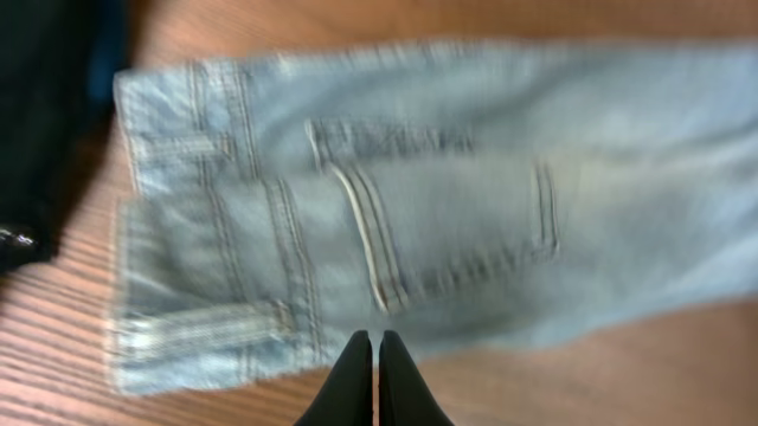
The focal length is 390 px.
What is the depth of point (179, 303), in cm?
20.2
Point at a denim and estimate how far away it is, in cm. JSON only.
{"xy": [482, 193], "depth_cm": 25.1}
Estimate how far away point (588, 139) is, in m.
0.285
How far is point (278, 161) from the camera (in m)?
0.231
